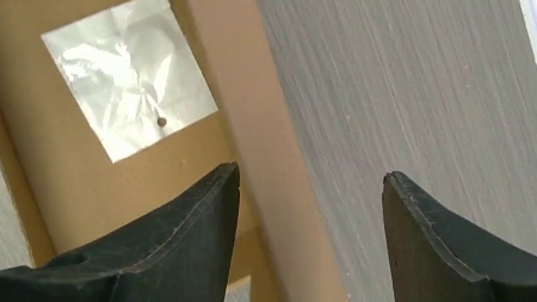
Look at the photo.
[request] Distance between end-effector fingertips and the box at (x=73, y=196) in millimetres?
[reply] Approximately 272 mm.
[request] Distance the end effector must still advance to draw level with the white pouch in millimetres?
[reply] Approximately 183 mm.
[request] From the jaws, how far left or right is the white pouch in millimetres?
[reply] 146 mm left.
